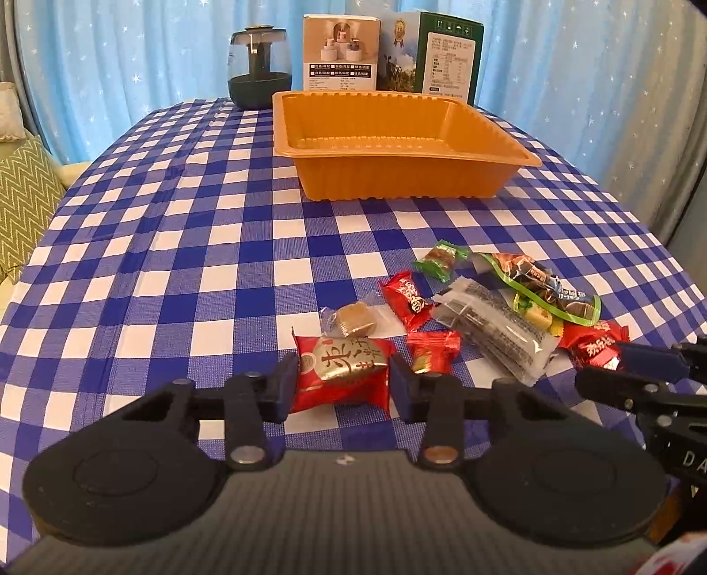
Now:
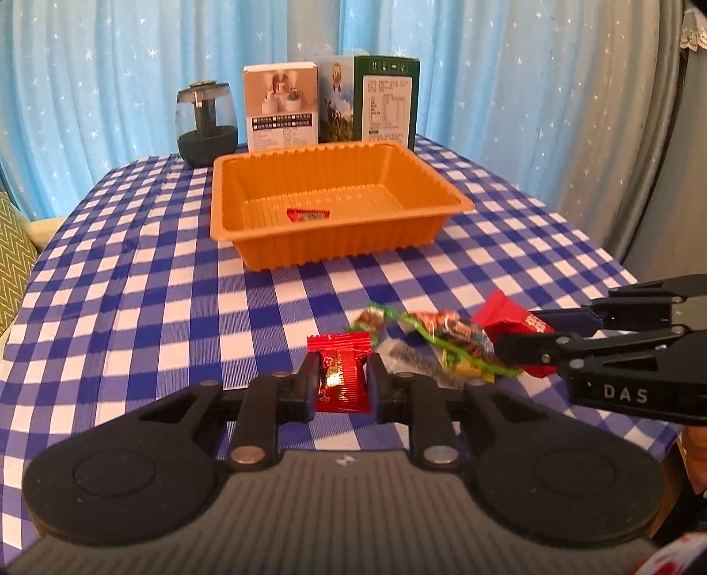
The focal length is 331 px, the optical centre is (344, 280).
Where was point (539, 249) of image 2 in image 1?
[596, 221]
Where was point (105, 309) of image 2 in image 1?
[143, 231]
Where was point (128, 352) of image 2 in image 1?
[166, 273]
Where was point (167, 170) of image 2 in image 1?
[215, 110]
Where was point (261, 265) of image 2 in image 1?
[321, 195]
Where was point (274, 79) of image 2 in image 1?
[335, 28]
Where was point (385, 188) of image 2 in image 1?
[445, 143]
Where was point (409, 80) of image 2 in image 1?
[472, 43]
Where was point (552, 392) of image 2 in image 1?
hidden
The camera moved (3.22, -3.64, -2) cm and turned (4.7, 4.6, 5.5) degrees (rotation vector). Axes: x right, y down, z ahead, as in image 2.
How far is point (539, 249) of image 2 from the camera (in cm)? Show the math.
Match in image 1: (596, 221)
Lens distortion: too large to triangulate
Depth ≈ 39.3 cm
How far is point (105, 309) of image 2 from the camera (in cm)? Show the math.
Match in image 1: (143, 231)
Lens distortion: too large to triangulate
Depth ≈ 27.9 cm
